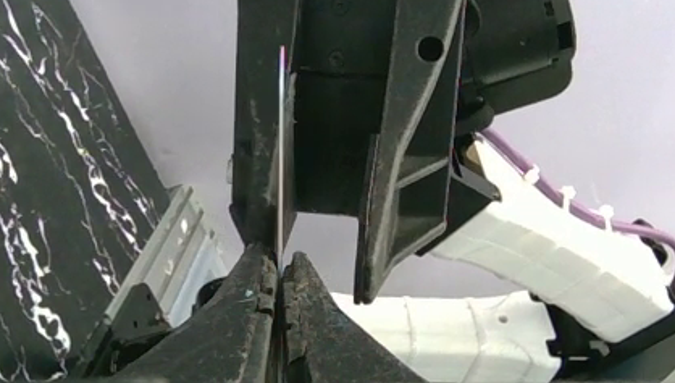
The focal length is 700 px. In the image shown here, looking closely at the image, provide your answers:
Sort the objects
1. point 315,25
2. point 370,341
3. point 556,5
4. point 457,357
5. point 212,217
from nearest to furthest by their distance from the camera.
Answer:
point 370,341
point 315,25
point 556,5
point 457,357
point 212,217

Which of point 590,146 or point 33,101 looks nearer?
point 33,101

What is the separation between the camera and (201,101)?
73.2 centimetres

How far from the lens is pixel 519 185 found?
41.3 cm

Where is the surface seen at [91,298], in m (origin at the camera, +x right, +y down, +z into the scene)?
(-0.194, 0.084, 0.536)

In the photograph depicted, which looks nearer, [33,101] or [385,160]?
[385,160]

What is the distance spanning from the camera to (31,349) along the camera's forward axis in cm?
44.9

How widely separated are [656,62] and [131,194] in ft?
1.724

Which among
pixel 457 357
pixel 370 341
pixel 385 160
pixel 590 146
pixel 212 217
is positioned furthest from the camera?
pixel 212 217

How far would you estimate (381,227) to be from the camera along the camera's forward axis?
18.5 cm

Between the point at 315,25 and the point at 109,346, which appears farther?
the point at 109,346

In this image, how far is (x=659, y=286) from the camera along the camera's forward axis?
0.469 metres

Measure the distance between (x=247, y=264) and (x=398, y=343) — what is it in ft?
1.200

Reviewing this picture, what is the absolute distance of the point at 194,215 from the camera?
2.551ft

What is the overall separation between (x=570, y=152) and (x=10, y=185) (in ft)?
1.794

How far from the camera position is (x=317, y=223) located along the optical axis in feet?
2.602

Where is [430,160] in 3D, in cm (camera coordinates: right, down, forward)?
(3.0, -1.0, 23.5)

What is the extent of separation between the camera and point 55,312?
48.7 centimetres

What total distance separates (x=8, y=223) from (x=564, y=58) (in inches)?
14.47

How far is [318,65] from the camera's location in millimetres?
241

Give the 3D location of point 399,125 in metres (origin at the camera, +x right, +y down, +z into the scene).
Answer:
(0.017, -0.019, 0.200)

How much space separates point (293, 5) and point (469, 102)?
14.5 centimetres

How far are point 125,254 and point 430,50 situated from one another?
0.460 metres
